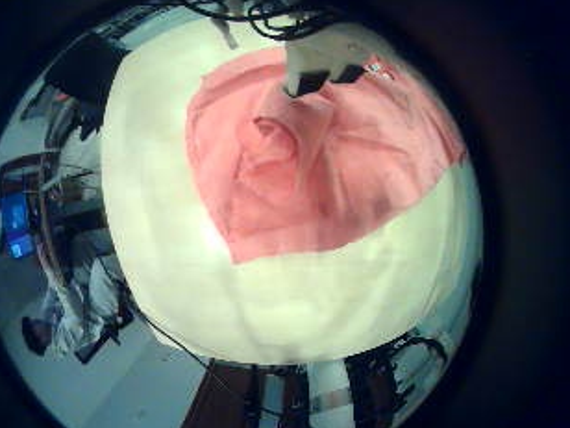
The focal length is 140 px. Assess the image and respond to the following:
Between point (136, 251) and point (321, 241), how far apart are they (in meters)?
0.256

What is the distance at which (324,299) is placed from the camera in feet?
0.560

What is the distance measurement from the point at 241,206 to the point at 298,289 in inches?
4.87

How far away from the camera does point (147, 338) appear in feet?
2.112

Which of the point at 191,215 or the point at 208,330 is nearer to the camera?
the point at 191,215

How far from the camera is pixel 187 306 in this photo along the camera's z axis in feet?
0.481

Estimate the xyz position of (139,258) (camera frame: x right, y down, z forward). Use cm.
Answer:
(-21.7, 6.3, 12.5)

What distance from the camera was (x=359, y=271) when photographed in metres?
0.172

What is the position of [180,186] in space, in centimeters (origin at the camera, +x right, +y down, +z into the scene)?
(-11.3, -3.7, 12.6)

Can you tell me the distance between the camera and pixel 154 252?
12.9 centimetres

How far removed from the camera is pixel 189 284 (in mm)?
142

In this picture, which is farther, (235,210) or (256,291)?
(256,291)

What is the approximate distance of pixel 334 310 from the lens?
177 mm

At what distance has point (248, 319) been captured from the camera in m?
0.162

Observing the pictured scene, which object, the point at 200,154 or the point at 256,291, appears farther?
the point at 256,291

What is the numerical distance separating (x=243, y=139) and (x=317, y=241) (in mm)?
115

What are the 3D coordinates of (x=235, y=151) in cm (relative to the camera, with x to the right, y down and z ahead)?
(-4.2, -6.1, 12.1)

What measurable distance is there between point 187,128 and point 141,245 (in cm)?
17.6

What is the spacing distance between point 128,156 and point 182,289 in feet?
0.717

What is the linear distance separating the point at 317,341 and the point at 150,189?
353 mm

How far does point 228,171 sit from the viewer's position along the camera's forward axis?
12.4cm
